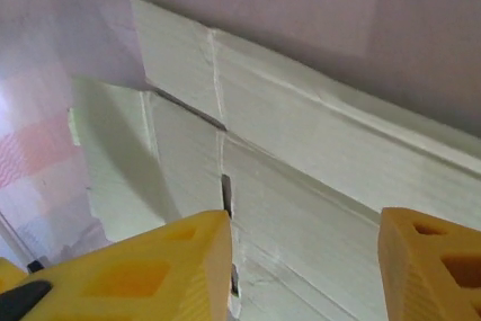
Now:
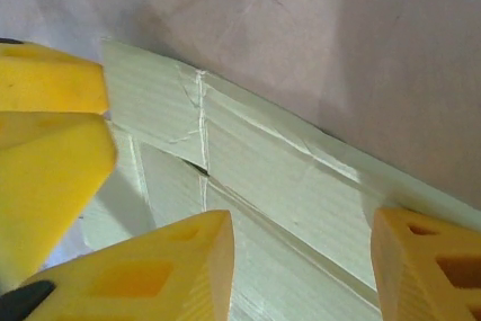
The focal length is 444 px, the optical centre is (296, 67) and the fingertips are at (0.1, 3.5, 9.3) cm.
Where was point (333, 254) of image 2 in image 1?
[350, 191]
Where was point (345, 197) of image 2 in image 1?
[358, 139]
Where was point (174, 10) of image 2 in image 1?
out of view
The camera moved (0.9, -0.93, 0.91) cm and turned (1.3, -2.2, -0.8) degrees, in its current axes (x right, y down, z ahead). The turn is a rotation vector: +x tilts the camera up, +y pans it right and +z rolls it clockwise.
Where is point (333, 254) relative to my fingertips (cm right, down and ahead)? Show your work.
Match in image 1: (350, 191)
Lens distortion: small
Corrected for the turn = (350, 191) rotated by (-1.3, 2.2, 0.8) degrees = (366, 204)
Shift in y = 204 - 254 = -50 px
Pixels from centre = 204 - 67 = 137 px
Depth = (focal length * move down - pixels from centre * move ahead) / shift = (444 * (-0.93) - 137 * 0.91) / (-50) = (-412.92 - 124.67) / (-50) = -537.59 / (-50) = 10.8 cm
Right of the camera = (x - centre x) * depth / focal length = (333 - 296) * 10.8 / 444 = 0.9 cm
Down from the camera = (y - centre y) * depth / focal length = (254 - 67) * 10.8 / 444 = 4.5 cm
From the fingertips = (right, down, depth) - fingertips = (0.9, 4.5, 10.8) - (0.1, 3.5, 9.3) = (0.8, 1.0, 1.5) cm
Between the fingers? maybe
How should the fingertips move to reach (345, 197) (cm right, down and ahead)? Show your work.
Match in image 1: (358, 139)
Lens distortion: small
Corrected for the turn = (358, 139) rotated by (-1.3, 2.2, 0.8) degrees = (375, 151)
Shift in y = 151 - 197 = -46 px
Pixels from centre = 151 - 67 = 84 px
Depth = (focal length * move down - pixels from centre * move ahead) / shift = (444 * (-0.93) - 84 * 0.91) / (-46) = (-412.92 - 76.44) / (-46) = -489.36 / (-46) = 10.6 cm
Right of the camera = (x - centre x) * depth / focal length = (345 - 296) * 10.6 / 444 = 1.2 cm
Down from the camera = (y - centre y) * depth / focal length = (197 - 67) * 10.6 / 444 = 3.1 cm
From the fingertips = (right, down, depth) - fingertips = (1.2, 3.1, 10.6) - (0.1, 3.5, 9.3) = (1.1, -0.4, 1.3) cm
Between the fingers? maybe
